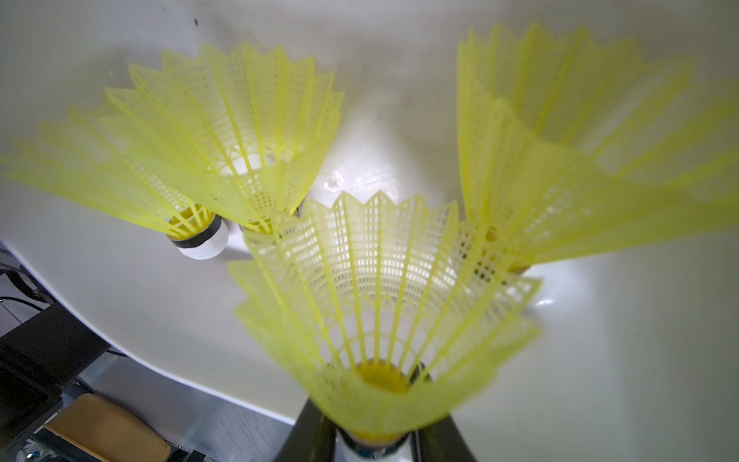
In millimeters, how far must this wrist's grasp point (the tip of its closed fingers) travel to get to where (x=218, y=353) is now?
95

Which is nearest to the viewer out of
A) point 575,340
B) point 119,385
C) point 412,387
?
point 412,387

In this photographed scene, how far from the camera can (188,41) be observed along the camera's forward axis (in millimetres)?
97

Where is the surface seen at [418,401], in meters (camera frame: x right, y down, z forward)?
(0.013, 0.043, 0.069)

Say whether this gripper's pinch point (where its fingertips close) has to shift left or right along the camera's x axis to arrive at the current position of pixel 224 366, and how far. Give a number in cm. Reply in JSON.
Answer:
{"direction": "left", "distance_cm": 7.7}

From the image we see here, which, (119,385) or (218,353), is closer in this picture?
(218,353)

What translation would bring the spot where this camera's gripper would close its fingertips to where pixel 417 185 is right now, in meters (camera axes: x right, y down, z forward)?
(0.020, -0.067, 0.011)

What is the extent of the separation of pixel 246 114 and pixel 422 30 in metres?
0.065

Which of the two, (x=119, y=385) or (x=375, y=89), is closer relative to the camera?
(x=375, y=89)

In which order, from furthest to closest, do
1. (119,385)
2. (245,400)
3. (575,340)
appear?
(119,385) → (245,400) → (575,340)

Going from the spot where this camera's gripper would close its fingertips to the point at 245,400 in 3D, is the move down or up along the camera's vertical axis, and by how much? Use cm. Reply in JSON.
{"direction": "down", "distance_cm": 2.6}

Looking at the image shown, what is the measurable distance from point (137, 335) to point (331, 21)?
16.8 centimetres

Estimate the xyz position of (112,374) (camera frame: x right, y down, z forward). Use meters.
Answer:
(-0.416, 0.221, 0.422)

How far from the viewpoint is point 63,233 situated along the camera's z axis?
11.0cm

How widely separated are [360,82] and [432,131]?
0.030m

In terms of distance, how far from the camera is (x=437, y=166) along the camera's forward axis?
0.100 m

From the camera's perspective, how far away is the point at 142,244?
14.0 cm

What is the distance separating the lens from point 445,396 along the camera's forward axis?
0.233 ft

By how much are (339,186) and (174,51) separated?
0.246ft

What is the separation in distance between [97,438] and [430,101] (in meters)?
0.761

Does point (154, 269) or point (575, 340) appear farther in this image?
point (154, 269)

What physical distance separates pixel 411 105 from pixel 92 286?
167 millimetres

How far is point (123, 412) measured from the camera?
0.521m

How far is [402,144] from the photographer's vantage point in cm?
9.9

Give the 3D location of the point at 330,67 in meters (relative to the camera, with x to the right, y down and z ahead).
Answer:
(-0.013, -0.054, 0.092)

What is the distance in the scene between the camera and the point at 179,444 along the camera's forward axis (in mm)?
562

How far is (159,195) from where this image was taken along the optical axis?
0.106 metres
